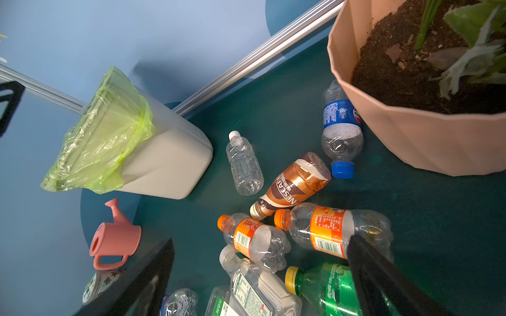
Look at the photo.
Query: Looking at this photo, what's the depth of the bottle at pixel x=245, y=167? Roughly is fine.
Result: 37 cm
Query: What about the white cap at pixel x=257, y=216, within 60 cm of the jaw tips?
Result: Yes
Query: On which side, left or right, of the fingers is the bottle at pixel x=245, y=167?
Result: Left
